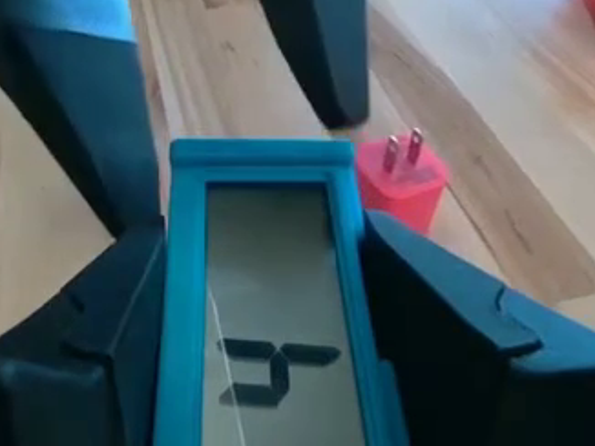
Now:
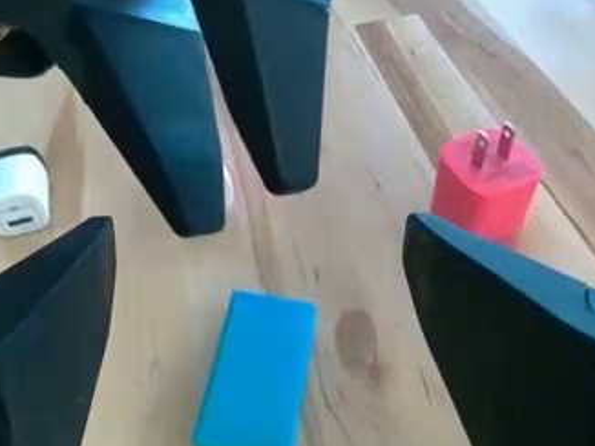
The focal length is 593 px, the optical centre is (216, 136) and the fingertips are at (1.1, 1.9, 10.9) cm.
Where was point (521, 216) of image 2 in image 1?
[428, 218]
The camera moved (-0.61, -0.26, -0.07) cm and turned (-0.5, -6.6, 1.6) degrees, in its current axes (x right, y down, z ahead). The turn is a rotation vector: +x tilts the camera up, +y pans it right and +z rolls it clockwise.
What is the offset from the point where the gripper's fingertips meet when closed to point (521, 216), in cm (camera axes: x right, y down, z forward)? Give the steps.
Same point in image 1: (428, 218)
Lens distortion: small, but the parallax is too slight for a reliable depth
Depth ≈ 25.4 cm
Right of the camera ≈ 13.2 cm
Down from the camera ≈ 3.5 cm
From the fingertips = (right, down, depth) − fingertips = (13.2, 3.5, 25.4) − (1.1, 1.9, 10.9) = (12.1, 1.6, 14.5) cm
Between the fingers? no
